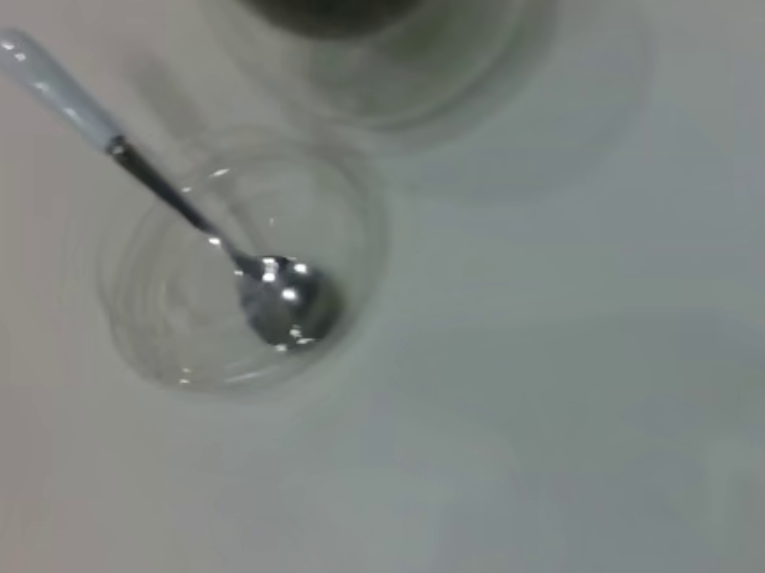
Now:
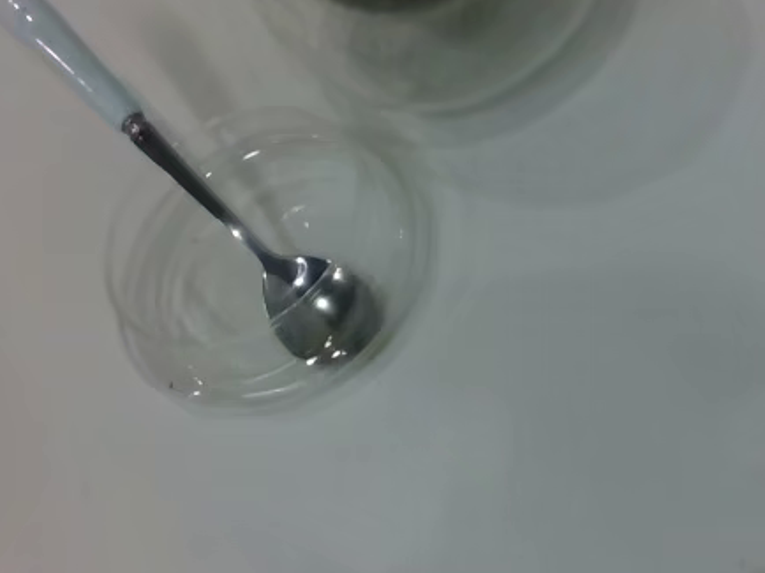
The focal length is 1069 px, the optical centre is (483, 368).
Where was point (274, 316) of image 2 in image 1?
[246, 308]
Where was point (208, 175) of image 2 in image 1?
[187, 190]
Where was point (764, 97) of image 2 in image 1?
[665, 100]
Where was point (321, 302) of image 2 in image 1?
[287, 293]
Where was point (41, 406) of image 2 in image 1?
[44, 399]
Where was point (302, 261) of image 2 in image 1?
[271, 261]
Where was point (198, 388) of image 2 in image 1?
[185, 378]
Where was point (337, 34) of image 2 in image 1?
[295, 59]
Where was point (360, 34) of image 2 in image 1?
[316, 58]
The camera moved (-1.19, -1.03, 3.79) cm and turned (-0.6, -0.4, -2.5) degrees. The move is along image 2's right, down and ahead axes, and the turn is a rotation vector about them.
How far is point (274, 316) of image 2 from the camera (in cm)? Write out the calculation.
Same point in image 1: (246, 308)
Lens distortion: small
Without the rotation = (246, 308) rotated by (0.6, 0.4, 2.5) degrees = (257, 287)
Parallax in y = 287 - 316 = -29 px
Pixels from centre = 287 - 368 = -81 px
Depth = (focal length * move down - pixels from centre * move ahead) / parallax = (1069 * (-1.03) - (-81) * 3.79) / (-29) = (-1101.07 - (-306.99)) / (-29) = -794.08 / (-29) = 27.4 cm
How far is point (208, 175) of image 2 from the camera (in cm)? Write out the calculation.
Same point in image 1: (187, 190)
Lens distortion: small
Without the rotation = (187, 190) rotated by (0.6, 0.4, 2.5) degrees = (203, 166)
Parallax in y = 166 - 175 = -9 px, too small to triangulate
Estimated depth: about 31.2 cm
